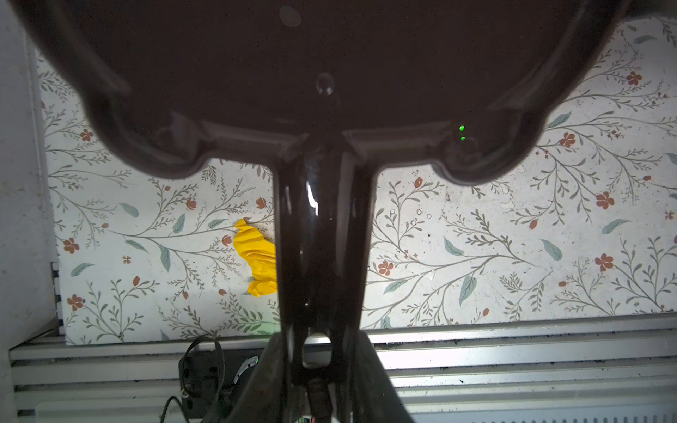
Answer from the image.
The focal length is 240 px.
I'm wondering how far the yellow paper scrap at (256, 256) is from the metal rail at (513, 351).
Roughly 307 millimeters.
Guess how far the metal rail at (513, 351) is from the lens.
Roughly 268 millimeters.
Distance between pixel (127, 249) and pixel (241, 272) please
Roughly 138 millimeters.
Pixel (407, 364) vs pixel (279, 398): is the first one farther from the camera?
Yes.
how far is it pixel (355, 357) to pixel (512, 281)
Roughly 284 millimeters.
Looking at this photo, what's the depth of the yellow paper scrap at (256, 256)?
Roughly 260 millimeters.
